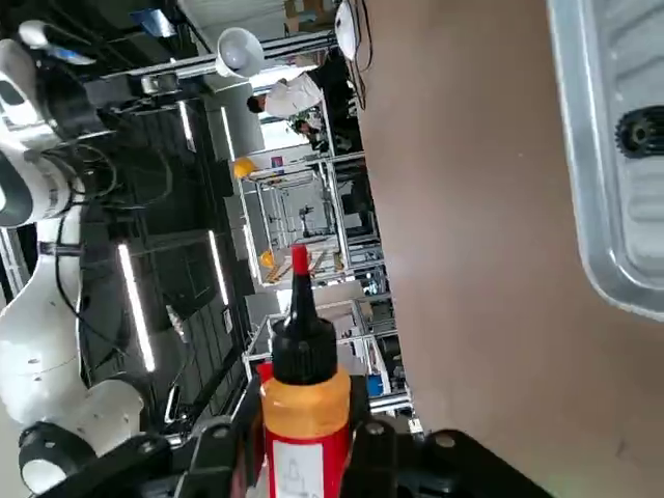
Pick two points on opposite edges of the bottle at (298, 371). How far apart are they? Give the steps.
Real span: about 2.4 cm
Edges: (273, 371), (346, 371)
Span in the image = 346 - 273 = 73 px
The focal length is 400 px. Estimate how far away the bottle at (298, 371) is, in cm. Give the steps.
Depth = focal length * real span / span in the image = 400 * 2.4 / 73 = 13.2 cm
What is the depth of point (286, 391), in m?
0.122
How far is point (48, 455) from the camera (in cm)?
50.6
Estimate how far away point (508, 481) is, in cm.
8.5
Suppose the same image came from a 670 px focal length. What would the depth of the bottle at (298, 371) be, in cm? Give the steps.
Depth = focal length * real span / span in the image = 670 * 2.4 / 73 = 22.0 cm
